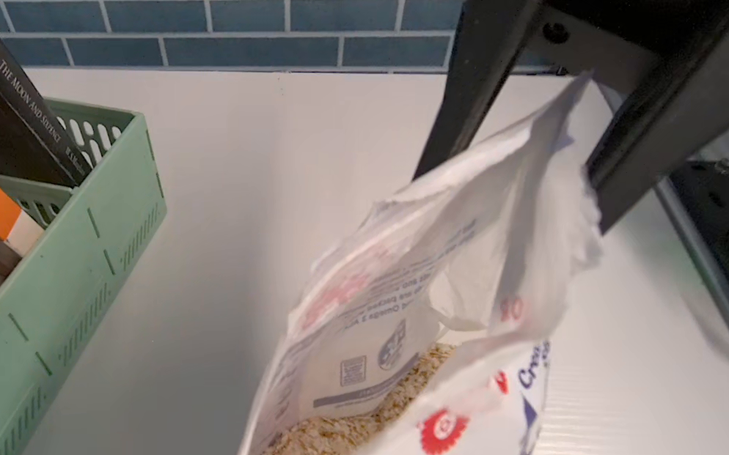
* **estimated 3D distance, the point at x=107, y=199 to the point at x=207, y=164 (meters):** 0.15
* **line length the point at x=203, y=352 to the point at x=104, y=275 (meters):** 0.08
* **further back: the point at x=259, y=91 or the point at x=207, y=164:** point at x=259, y=91
